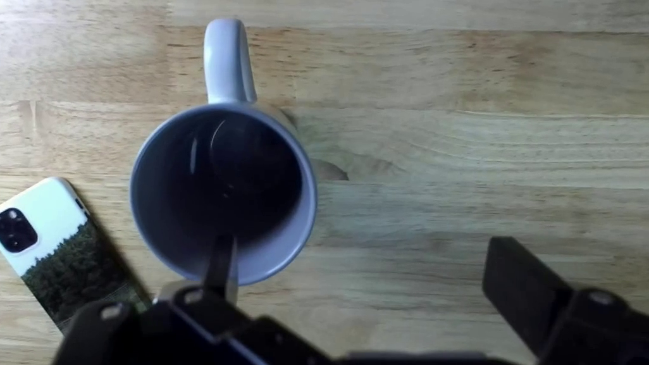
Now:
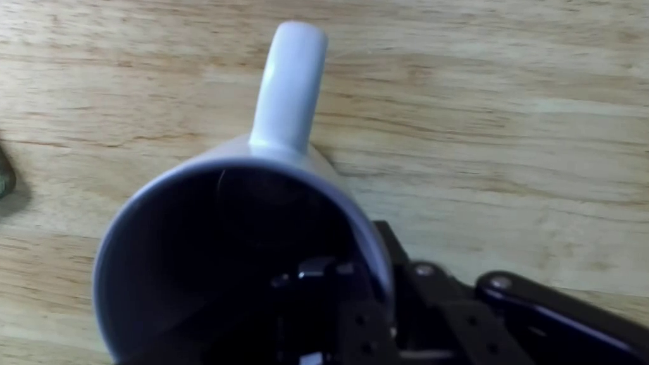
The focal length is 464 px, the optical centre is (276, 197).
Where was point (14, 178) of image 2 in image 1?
hidden
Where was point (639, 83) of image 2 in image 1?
[591, 242]
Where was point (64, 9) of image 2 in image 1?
hidden
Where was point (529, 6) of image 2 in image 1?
[512, 199]
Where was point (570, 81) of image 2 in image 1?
[544, 243]
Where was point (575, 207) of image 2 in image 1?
hidden
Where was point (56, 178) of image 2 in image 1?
hidden
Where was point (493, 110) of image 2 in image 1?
hidden
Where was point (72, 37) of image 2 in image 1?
hidden
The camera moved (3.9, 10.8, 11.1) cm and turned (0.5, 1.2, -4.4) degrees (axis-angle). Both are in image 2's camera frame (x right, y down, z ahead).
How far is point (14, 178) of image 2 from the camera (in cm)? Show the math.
Same point in image 1: hidden, so can't triangulate
Depth ≈ 25.6 cm
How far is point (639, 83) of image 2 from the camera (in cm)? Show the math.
Same point in image 1: (591, 242)
Lens distortion: small
Corrected for the turn = (591, 242) rotated by (-0.5, -1.2, 4.4) degrees = (573, 269)
Disparity in y = 269 − 83 = 186 px
Pixels from centre = 269 − 197 = 72 px
Depth = (focal length × move down − pixels from centre × move ahead) / disparity = (464 × 10.8 − 72 × 11.1) / 186 = (5011.2 − 799.2) / 186 = 4212 / 186 = 22.6 cm
